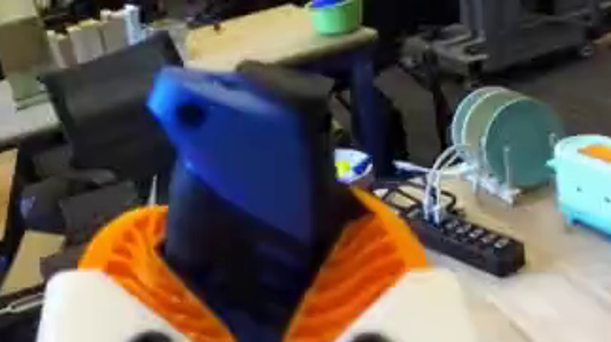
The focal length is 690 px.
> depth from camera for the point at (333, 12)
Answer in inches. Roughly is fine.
85 inches
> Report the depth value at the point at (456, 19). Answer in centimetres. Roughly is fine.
448 centimetres
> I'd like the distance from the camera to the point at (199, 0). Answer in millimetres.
4592 millimetres
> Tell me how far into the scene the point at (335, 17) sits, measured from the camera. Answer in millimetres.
2160 millimetres
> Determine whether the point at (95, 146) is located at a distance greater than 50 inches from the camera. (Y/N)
Y
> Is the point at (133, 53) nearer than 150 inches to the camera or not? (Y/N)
Y
